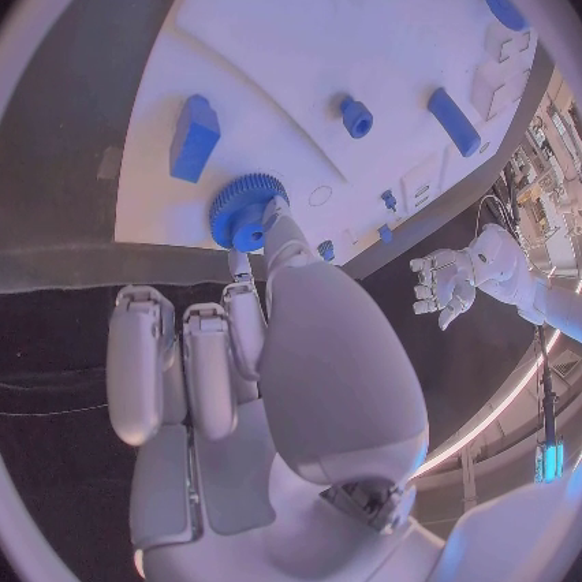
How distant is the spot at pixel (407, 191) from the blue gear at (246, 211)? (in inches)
7.9
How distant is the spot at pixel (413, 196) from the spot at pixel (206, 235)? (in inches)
10.0
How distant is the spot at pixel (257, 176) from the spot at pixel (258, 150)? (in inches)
0.6
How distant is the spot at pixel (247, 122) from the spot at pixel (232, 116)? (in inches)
0.3
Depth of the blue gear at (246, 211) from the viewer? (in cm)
11.4
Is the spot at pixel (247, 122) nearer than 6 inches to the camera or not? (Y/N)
Y.
